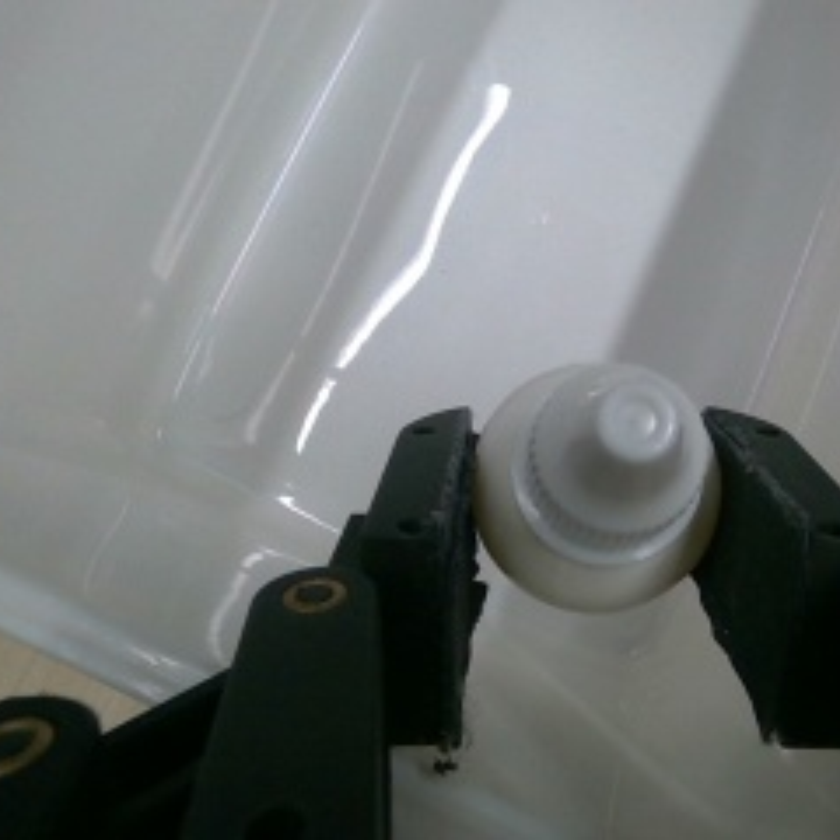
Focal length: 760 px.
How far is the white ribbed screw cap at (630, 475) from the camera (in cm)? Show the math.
True span ≈ 2.1 cm
Opposite edges: (534, 427), (694, 507)
Span in pixels = √((694 - 534)² + (507 - 427)²) = 179 px
Distance from the camera = focal length × true span / span in pixels = 760 × 2.1 / 179 = 8.9 cm
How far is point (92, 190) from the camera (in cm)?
22.2
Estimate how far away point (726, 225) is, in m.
0.220
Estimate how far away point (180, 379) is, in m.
0.216
